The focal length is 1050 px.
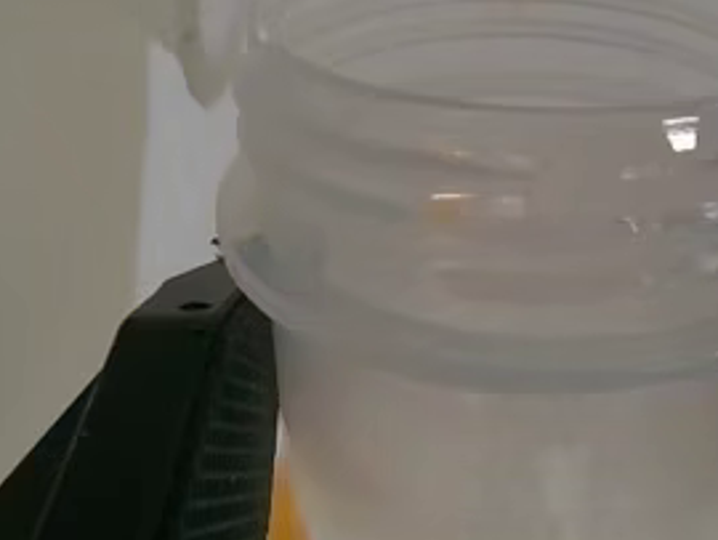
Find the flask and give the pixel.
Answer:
(541, 424)

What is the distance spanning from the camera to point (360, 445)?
0.089 metres

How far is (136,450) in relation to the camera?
2.70 inches

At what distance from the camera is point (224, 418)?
7.3 cm

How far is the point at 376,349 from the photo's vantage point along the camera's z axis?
7.9 centimetres

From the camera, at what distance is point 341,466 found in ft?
0.305
